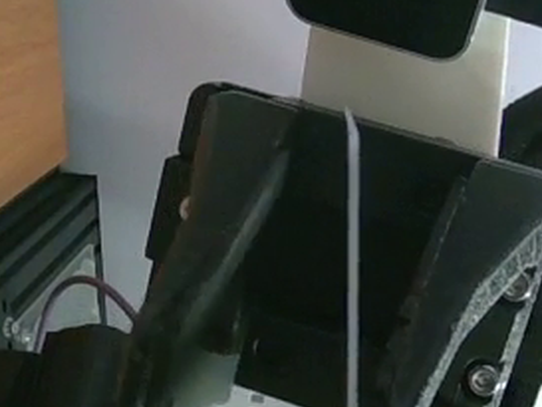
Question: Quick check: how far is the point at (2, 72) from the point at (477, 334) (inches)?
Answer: Around 20.6 in.

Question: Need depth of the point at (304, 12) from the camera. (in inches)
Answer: Its depth is about 6.9 in.

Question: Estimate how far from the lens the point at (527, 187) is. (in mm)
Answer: It's about 154 mm away.

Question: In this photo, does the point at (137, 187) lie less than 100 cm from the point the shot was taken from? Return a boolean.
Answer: True

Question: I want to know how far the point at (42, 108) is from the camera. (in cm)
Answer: Roughly 68.2 cm from the viewpoint.

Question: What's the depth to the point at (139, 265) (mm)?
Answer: I'd say 830 mm.

